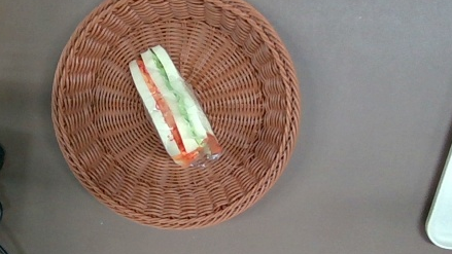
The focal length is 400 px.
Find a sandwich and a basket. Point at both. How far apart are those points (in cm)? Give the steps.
Sandwich: at (176, 108), depth ≈ 42.0 cm
Basket: at (268, 134), depth ≈ 49.1 cm
Offset in the image plane ≈ 11.3 cm
Depth offset = 49.1 - 42.0 = 7.1 cm
Total distance = √(offset in the image plane² + depth offset²) = √(11.3² + 7.1²) = 13.3 cm
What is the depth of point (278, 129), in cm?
47.2
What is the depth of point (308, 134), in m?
0.516
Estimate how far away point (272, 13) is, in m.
0.478
